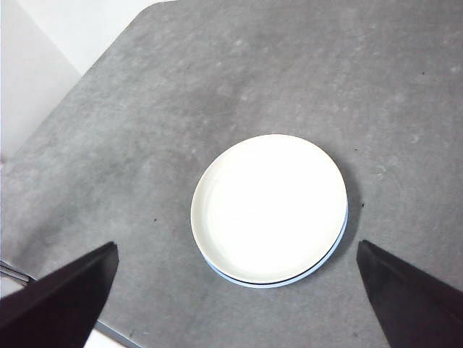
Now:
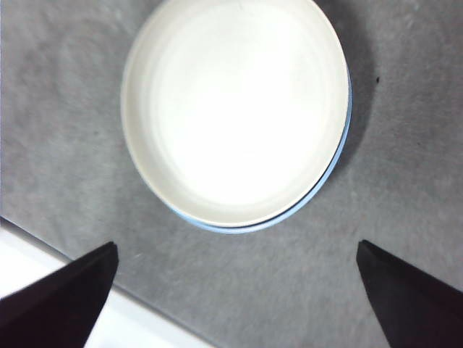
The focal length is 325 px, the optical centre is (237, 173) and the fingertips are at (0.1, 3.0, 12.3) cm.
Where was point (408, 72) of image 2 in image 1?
[381, 203]
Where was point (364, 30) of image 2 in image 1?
[355, 178]
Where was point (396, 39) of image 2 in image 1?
[373, 185]
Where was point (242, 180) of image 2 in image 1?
[266, 256]
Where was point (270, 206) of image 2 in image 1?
[287, 274]
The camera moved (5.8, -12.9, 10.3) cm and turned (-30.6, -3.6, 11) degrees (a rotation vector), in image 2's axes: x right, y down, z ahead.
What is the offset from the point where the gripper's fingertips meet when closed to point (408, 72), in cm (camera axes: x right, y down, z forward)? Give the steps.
Match in image 1: (381, 203)
Lens distortion: small
Corrected for the turn = (381, 203) rotated by (30.6, 3.6, -11) degrees = (412, -19)
Disparity in y = -19 - 72 = -91 px
Pixels from centre = -19 - 173 = -192 px
Depth = (focal length · move down - pixels from centre · move ahead) / disparity = (325 · (-12.9) - (-192) · 10.3) / (-91) = (-4192.5 - (-1977.6)) / (-91) = -2214.9 / (-91) = 24.3 cm
Right of the camera ≈ 12.7 cm
Down from the camera ≈ -7.4 cm
Offset = (right, down, depth) - fingertips = (12.7, -7.4, 24.3) - (0.1, 3.0, 12.3) = (12.6, -10.4, 12.0) cm
Between the fingers? no
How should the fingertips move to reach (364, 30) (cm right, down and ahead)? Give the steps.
Match in image 1: (355, 178)
Lens distortion: small
Corrected for the turn = (355, 178) rotated by (30.6, 3.6, -11) degrees = (382, -46)
Disparity in y = -46 - 30 = -76 px
Pixels from centre = -46 - 173 = -219 px
Depth = (focal length · move down - pixels from centre · move ahead) / disparity = (325 · (-12.9) - (-219) · 10.3) / (-76) = (-4192.5 - (-2255.7)) / (-76) = -1936.8 / (-76) = 25.5 cm
Right of the camera ≈ 9.9 cm
Down from the camera ≈ -11.0 cm
Offset = (right, down, depth) - fingertips = (9.9, -11.0, 25.5) - (0.1, 3.0, 12.3) = (9.8, -14.0, 13.2) cm
Between the fingers? no
